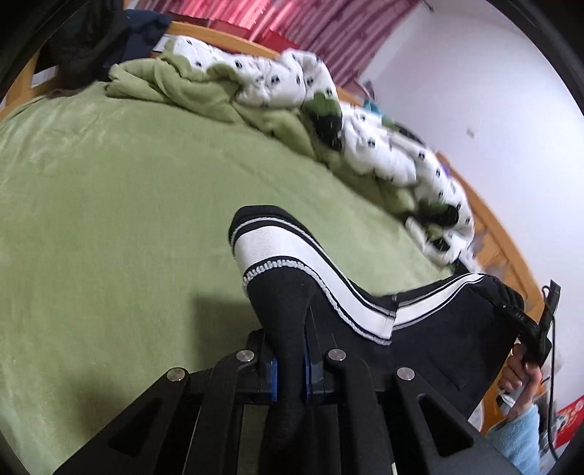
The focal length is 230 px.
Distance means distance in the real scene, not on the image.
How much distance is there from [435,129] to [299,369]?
1.95 m

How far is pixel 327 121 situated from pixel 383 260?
16.69 inches

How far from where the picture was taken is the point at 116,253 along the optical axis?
186 millimetres

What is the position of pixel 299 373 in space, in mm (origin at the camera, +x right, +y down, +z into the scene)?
(4, 44, 75)

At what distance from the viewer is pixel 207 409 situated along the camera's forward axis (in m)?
0.05

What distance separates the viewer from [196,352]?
0.585 ft

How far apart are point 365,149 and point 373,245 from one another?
28.8 centimetres

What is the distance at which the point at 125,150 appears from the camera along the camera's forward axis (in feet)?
0.91

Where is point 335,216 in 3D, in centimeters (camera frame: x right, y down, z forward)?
(10.3, -8.3, 48.7)

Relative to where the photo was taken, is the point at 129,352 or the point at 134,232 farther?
the point at 134,232

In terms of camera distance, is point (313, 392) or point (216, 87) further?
point (216, 87)

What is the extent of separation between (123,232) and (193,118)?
1.330 feet

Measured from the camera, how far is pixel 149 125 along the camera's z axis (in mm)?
352

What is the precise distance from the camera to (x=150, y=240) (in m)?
0.22

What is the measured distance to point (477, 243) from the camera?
3.270 ft

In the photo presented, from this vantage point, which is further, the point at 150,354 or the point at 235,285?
the point at 235,285

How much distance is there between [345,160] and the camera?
0.64 m
